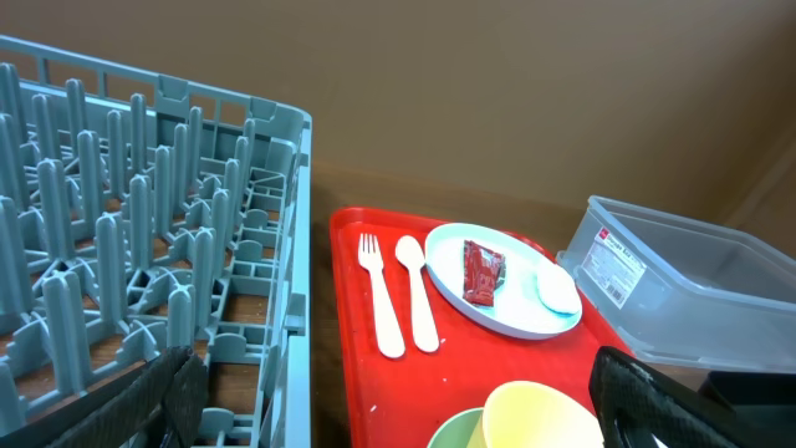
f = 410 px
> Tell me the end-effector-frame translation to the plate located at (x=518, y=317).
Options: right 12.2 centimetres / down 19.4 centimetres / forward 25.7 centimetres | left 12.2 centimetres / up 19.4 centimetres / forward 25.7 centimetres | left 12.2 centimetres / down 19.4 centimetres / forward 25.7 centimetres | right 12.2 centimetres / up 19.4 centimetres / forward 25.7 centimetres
right 12.2 centimetres / down 19.4 centimetres / forward 25.7 centimetres
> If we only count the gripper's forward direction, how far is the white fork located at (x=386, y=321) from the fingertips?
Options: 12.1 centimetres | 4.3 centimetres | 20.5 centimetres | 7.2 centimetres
20.5 centimetres
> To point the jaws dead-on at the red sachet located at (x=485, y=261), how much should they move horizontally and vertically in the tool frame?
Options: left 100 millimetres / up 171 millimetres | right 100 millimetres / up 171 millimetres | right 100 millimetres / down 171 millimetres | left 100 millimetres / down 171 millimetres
right 100 millimetres / down 171 millimetres
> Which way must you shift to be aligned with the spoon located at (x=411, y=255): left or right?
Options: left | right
right
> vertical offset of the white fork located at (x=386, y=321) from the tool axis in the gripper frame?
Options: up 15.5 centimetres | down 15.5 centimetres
down 15.5 centimetres
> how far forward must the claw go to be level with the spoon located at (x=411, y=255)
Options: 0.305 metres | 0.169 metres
0.305 metres
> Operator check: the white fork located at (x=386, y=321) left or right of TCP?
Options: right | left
left
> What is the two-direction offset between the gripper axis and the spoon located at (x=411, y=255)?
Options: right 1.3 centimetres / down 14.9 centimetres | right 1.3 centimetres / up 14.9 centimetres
right 1.3 centimetres / down 14.9 centimetres
